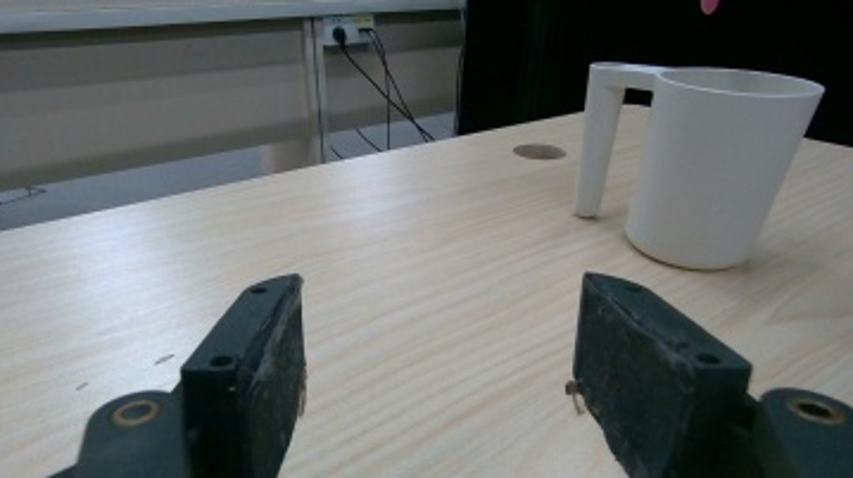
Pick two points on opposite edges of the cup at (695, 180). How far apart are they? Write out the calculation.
True size ~ 11.6 cm
Edge pixels: (686, 266), (707, 70)
Size in the image = sqrt((707 - 686)**2 + (266 - 70)**2) = 197 px
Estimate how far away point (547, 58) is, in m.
1.286
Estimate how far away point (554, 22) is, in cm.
124.5
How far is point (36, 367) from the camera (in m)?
0.224
